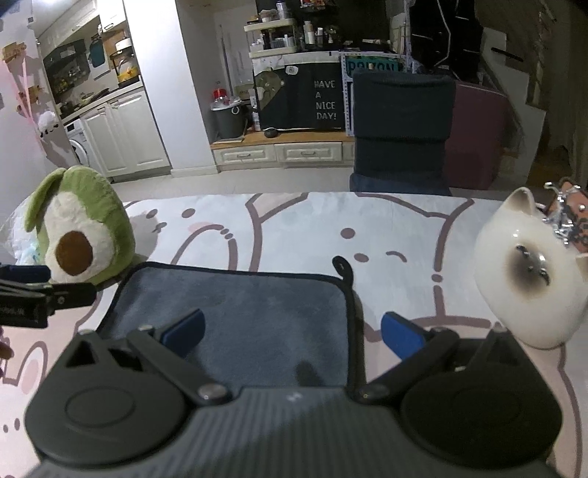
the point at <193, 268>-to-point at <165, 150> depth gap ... 166.6 centimeters
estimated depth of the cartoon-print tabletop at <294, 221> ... 38.1 centimeters
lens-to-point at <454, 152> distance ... 140.9 centimeters
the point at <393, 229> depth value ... 34.8 centimeters
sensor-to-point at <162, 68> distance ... 147.1 centimeters
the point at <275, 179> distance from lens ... 189.6 centimeters
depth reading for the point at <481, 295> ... 25.5 centimeters
